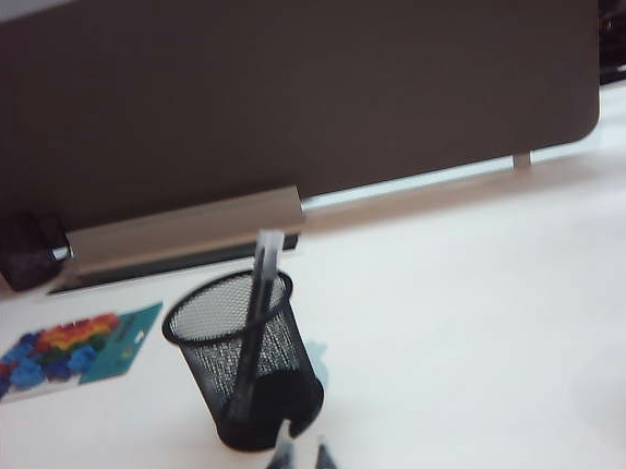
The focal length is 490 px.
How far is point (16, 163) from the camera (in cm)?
73.5
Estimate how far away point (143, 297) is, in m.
0.62
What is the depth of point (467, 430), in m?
0.32
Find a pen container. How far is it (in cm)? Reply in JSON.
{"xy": [206, 324], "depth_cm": 37.1}
